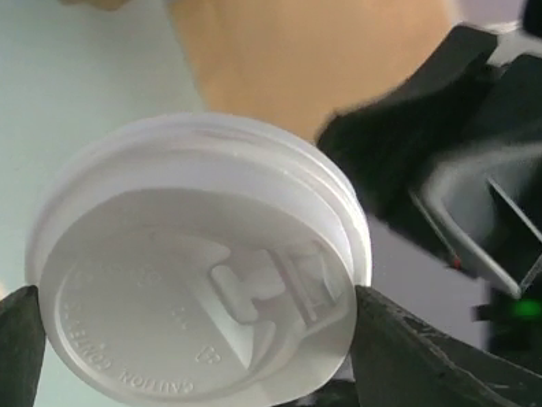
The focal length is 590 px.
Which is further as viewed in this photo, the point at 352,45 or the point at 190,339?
the point at 352,45

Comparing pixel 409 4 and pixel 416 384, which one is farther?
pixel 409 4

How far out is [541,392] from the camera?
0.278ft

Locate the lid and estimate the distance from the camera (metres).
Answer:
(167, 241), 0.127 metres

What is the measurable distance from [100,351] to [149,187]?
49 mm

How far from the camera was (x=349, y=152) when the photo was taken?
229 mm

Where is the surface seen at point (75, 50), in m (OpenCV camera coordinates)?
(-0.178, -0.139, 0.521)

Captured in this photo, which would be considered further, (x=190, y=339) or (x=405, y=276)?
(x=405, y=276)

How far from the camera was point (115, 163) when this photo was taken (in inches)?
4.92

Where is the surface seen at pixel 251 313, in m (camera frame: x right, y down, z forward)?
(-0.005, 0.026, 0.138)

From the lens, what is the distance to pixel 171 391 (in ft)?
0.496

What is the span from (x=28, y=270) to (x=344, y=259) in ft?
0.249

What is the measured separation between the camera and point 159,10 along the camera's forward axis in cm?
64.9

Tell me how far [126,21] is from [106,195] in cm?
51.8

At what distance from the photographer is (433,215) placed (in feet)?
0.641

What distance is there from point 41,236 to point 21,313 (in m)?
0.019

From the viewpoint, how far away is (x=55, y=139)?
1.562ft

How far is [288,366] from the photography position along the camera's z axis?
0.147 meters
